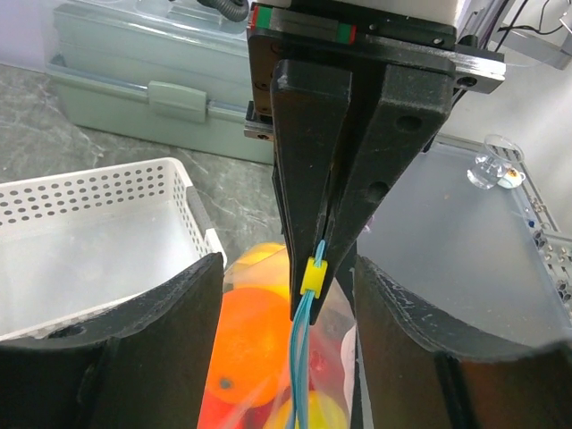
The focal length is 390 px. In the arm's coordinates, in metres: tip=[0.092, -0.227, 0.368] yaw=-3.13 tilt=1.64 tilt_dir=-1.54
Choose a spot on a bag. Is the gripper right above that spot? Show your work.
Bag: at (230, 399)
Going straight down, the gripper lands: below the picture
Offset right in the picture ~ -0.011 m
Offset up in the picture ~ -0.014 m, after correcting for the viewing angle (in raw pixels, the point is above the landing spot)
Picture right, in the arm's axes = (cos(yaw), sin(yaw)) = (cos(-3.13), sin(-3.13)) = (-1.000, -0.012)
Picture up, in the arm's axes = (-sin(yaw), cos(yaw)) = (0.012, -1.000)
Move = offset right * picture right + offset up * picture up = -0.011 * (-1.000, -0.012) + (-0.014) * (0.012, -1.000) = (0.011, 0.014) m
Goal = tip + move = (0.092, -0.227) + (0.011, 0.014) = (0.103, -0.213) m
Length of the move = sqrt(0.011**2 + 0.014**2) = 0.018 m
Lined up (within 0.02 m)? 0.018 < 0.02, so yes
